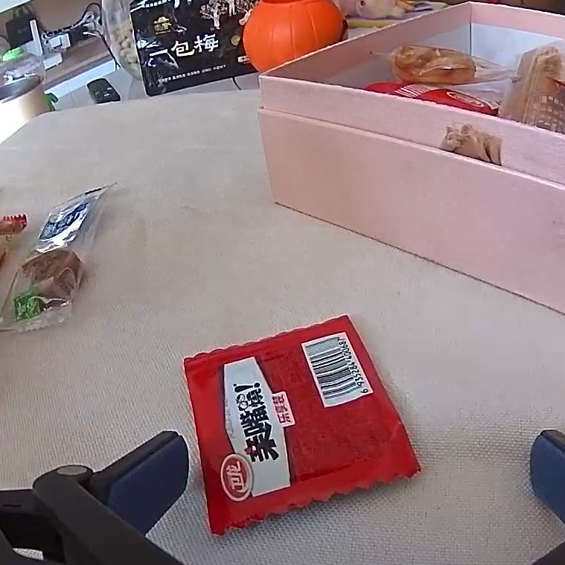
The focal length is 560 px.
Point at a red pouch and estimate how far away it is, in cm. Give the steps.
Pixel: (294, 414)
Opposite edges: (199, 447), (385, 390)
Span in the image = sqrt((385 - 199)^2 + (447 - 390)^2) = 195 px
Physical span ≈ 5.8 cm
Depth = focal length * physical span / span in the image = 560 * 5.8 / 195 = 16.7 cm
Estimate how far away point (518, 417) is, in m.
0.159
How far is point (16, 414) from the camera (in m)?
0.172
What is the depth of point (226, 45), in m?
0.788
